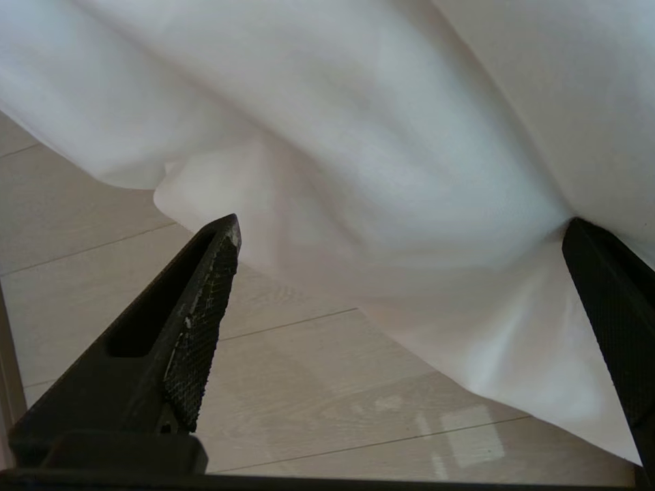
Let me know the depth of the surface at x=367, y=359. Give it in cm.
Its depth is about 62.6 cm.
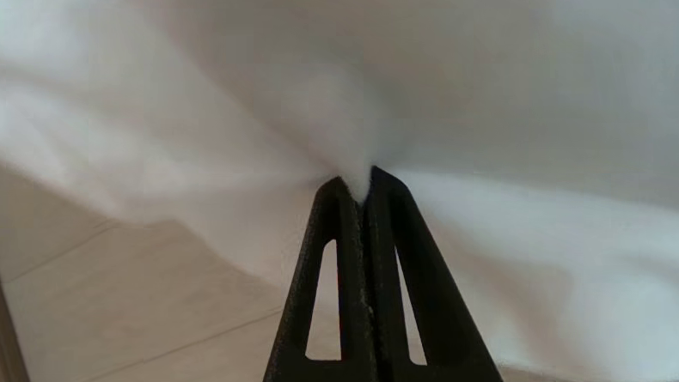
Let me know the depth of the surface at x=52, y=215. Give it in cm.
Its depth is about 80.0 cm.
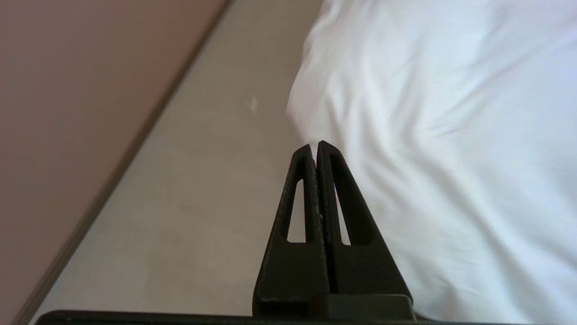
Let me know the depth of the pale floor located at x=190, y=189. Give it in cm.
Its depth is about 97.3 cm.
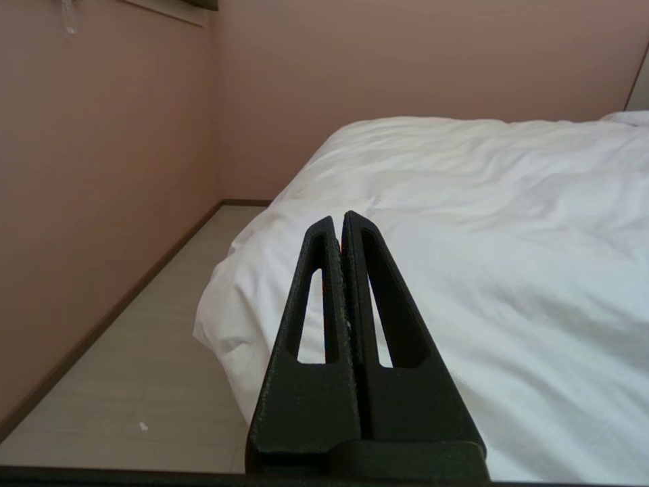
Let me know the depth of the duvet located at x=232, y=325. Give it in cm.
Its depth is about 51.5 cm.
